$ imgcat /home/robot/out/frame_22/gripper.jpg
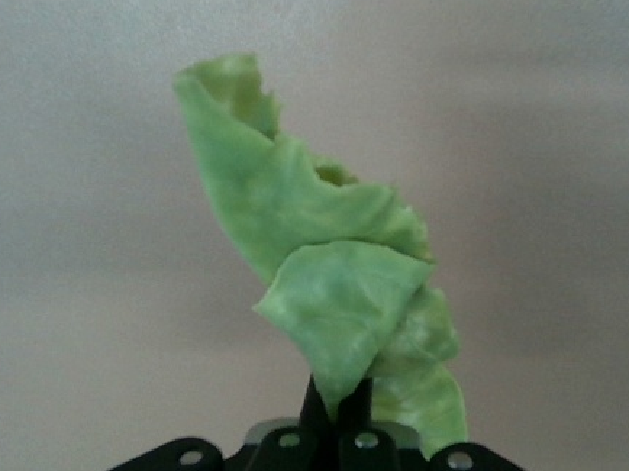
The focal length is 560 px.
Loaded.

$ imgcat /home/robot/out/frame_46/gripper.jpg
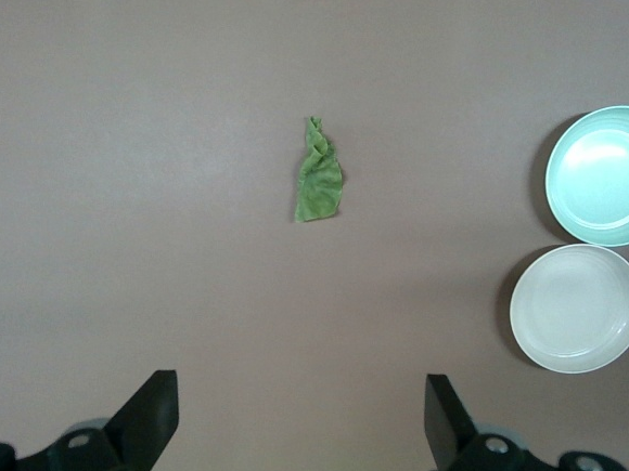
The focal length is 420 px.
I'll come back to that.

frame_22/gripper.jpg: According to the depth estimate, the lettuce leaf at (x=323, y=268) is 130 millimetres from the camera.
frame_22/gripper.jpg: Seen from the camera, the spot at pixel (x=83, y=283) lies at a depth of 308 millimetres.
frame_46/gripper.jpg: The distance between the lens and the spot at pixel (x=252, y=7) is 594 millimetres.
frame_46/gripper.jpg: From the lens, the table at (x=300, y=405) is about 666 millimetres away.
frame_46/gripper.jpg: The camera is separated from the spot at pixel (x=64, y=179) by 637 millimetres.
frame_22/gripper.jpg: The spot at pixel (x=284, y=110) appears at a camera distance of 258 millimetres.
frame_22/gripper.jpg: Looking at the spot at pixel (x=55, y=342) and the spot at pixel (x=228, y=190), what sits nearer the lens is the spot at pixel (x=228, y=190).
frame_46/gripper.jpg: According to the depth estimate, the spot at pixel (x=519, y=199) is 611 millimetres from the camera.
